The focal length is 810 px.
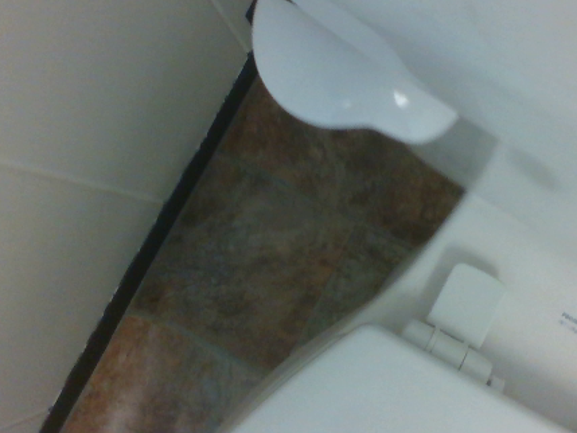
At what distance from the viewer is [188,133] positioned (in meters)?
0.765

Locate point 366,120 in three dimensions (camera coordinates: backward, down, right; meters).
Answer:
(-0.247, -0.029, 0.024)

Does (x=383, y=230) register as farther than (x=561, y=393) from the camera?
Yes

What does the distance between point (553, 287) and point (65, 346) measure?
45.0 cm

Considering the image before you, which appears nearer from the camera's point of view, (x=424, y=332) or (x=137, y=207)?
(x=424, y=332)

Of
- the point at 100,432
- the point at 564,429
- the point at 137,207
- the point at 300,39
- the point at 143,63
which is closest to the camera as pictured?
the point at 300,39

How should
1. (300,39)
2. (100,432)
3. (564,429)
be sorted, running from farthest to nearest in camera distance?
(100,432) > (564,429) > (300,39)

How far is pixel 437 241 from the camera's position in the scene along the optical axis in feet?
1.751

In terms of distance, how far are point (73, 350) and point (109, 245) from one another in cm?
13.0

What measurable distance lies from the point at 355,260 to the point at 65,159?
15.81 inches

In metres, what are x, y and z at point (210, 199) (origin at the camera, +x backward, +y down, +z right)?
(-0.897, -0.019, -0.085)

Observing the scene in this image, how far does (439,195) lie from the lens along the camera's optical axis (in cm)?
87.6

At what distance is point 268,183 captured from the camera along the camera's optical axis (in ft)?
2.932

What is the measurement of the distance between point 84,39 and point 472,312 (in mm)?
294

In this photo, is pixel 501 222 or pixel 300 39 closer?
pixel 300 39

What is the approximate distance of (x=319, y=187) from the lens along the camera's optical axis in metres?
0.889

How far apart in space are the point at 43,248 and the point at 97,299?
0.595 feet

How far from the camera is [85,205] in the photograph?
63.3 centimetres

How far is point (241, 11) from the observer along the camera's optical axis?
2.388ft

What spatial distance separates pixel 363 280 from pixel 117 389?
11.37 inches

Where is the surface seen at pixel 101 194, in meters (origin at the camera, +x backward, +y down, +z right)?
(-0.650, -0.018, -0.147)

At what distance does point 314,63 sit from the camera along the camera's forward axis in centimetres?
24.6

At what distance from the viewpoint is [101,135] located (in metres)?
0.593
